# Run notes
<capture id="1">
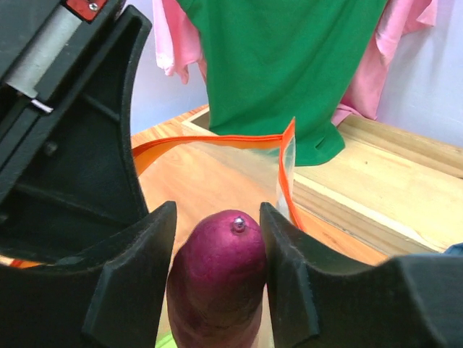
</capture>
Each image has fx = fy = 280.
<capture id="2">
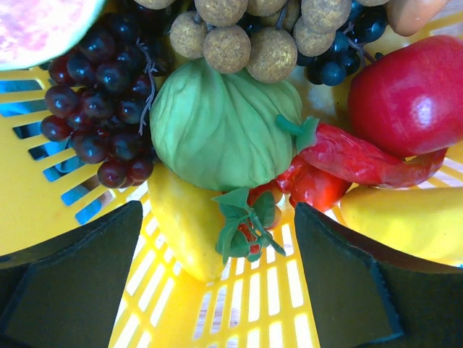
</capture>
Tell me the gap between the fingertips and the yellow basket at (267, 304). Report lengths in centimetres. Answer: Approx. 8.8 centimeters.
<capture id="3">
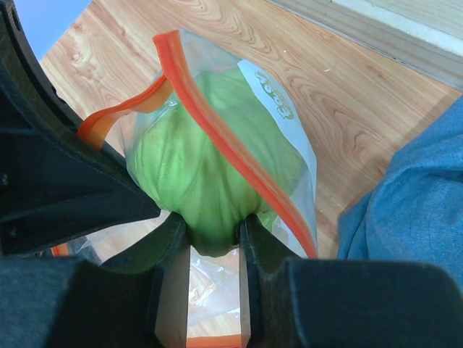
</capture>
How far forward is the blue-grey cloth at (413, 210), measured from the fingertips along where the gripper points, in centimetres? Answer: Approx. 3.3 centimeters.
